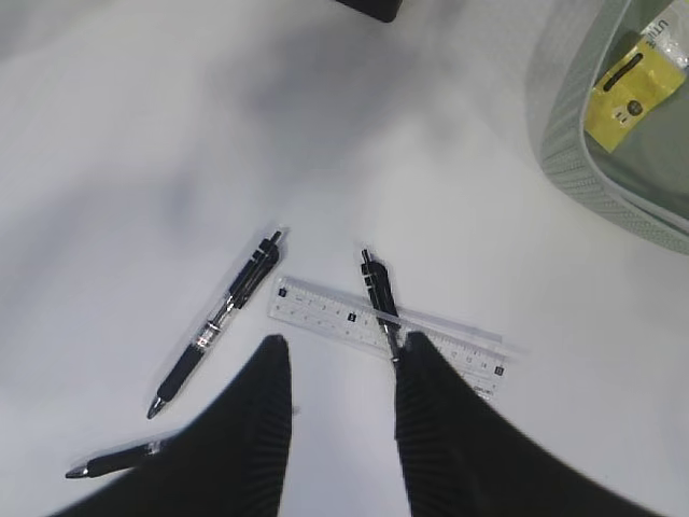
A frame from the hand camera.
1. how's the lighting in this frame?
Fairly even, with soft shadows.
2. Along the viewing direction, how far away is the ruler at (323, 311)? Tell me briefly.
Approximately 0.356m.
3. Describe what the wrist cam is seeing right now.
A white surface with some black pens and a clear ruler on it, one of the pens crossing the ruler. A grey-green container with a yellow packet inside is at the upper right. The dark gripper fingers come in from the bottom, and part of a black object shows at the top edge.
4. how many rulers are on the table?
There is one ruler.
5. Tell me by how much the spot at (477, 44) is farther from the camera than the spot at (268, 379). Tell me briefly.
Around 0.271m, I think.
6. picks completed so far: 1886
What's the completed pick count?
1886 picks have been completed so far.
